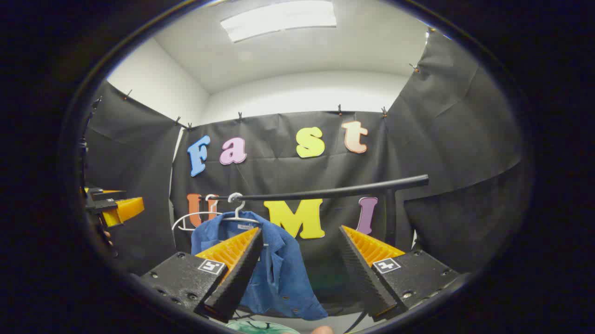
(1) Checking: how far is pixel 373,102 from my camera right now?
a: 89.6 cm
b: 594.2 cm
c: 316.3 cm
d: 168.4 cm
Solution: d
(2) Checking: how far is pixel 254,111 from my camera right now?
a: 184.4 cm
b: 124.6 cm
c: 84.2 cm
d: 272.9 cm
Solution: a
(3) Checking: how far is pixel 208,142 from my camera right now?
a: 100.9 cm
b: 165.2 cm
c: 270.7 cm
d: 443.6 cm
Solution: a
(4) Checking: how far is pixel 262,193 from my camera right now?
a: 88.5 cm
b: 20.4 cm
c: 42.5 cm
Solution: a
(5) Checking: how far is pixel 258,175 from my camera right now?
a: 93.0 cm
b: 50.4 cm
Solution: a
